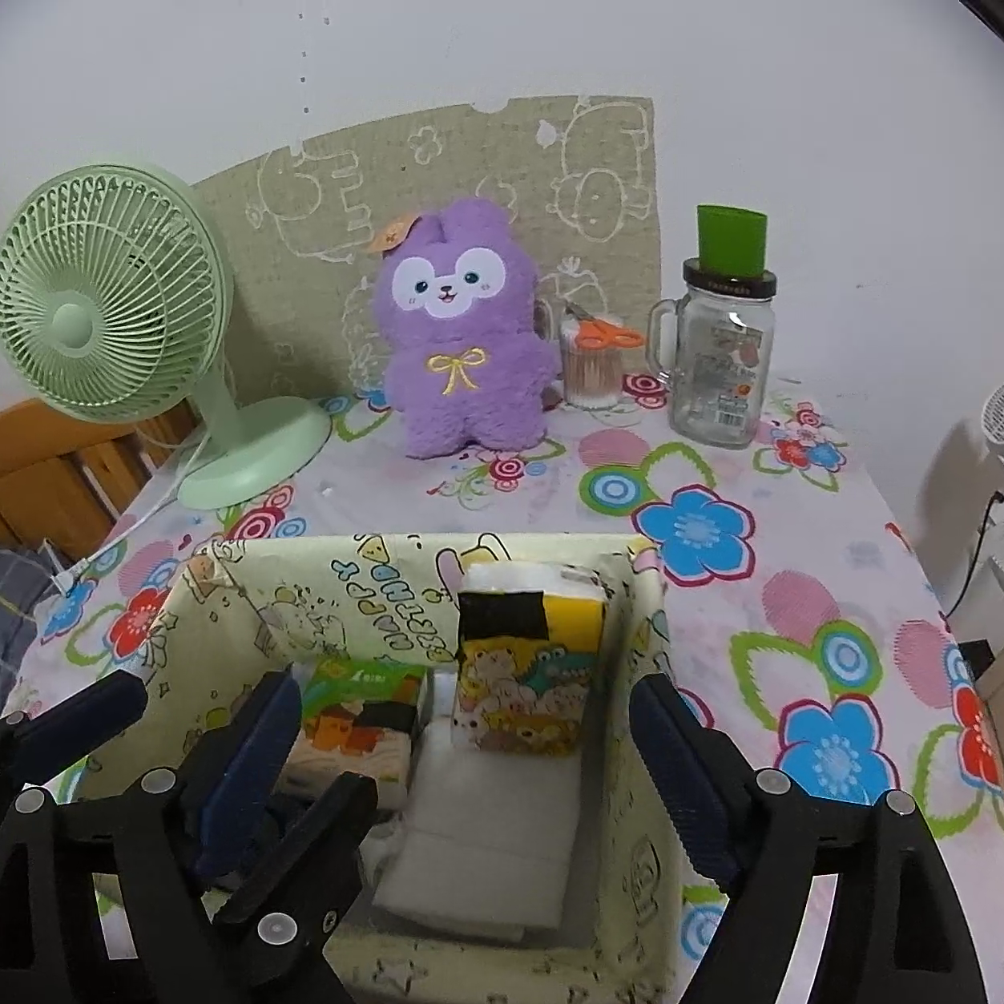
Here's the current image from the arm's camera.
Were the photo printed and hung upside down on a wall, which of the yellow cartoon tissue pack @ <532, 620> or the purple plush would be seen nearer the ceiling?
The yellow cartoon tissue pack
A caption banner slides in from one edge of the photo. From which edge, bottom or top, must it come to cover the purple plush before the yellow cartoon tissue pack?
Top
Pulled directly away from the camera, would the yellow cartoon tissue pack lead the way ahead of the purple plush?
No
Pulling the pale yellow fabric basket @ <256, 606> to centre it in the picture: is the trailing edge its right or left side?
Left
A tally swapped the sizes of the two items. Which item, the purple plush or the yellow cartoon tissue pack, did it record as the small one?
The purple plush
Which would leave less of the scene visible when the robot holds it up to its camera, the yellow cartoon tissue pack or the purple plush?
The purple plush
